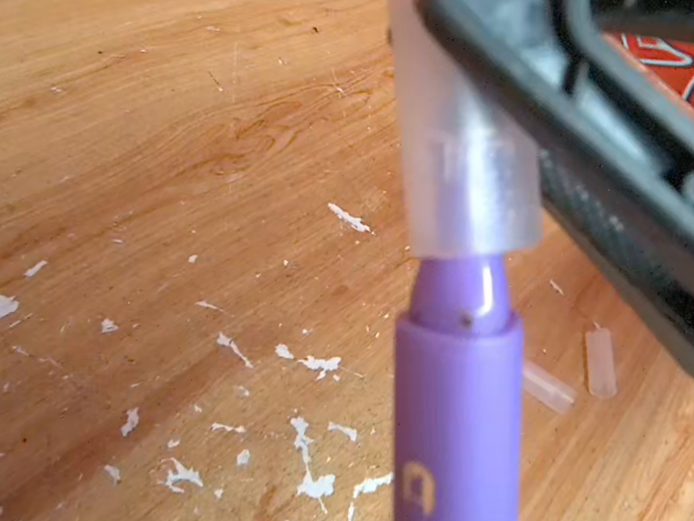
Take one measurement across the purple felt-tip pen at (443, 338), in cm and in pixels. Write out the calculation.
True span ≈ 1.4 cm
Edge pixels: (395, 338), (523, 338)
Apparent span = 523 − 395 = 128 px
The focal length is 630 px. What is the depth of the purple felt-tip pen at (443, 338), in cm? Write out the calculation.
Depth = focal length × true span / apparent span = 630 × 1.4 / 128 = 6.9 cm
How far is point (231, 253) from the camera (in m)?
0.332
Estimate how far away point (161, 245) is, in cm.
32.1
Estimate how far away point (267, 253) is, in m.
0.341
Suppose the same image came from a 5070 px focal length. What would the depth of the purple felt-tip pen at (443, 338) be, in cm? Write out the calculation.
Depth = focal length × true span / apparent span = 5070 × 1.4 / 128 = 55.5 cm
